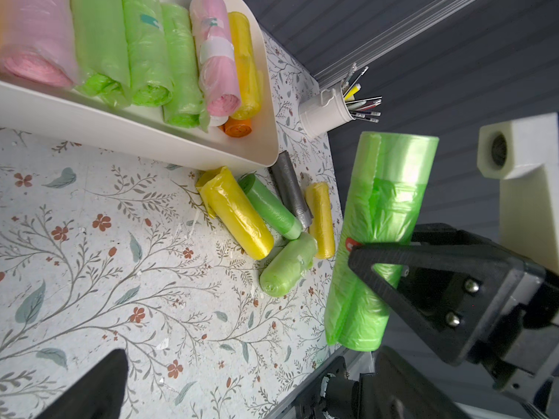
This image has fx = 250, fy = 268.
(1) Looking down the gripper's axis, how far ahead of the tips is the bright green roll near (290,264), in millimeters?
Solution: 266
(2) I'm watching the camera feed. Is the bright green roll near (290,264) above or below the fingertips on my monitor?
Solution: Above
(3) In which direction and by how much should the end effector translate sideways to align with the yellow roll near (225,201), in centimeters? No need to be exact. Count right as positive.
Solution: -3
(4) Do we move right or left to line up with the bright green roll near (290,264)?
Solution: right
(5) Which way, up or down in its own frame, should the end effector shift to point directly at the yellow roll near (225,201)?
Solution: down
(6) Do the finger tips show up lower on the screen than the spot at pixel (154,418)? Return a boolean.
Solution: False
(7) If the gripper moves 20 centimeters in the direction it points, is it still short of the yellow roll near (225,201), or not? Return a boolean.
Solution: True
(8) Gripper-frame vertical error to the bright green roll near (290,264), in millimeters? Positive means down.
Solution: 156
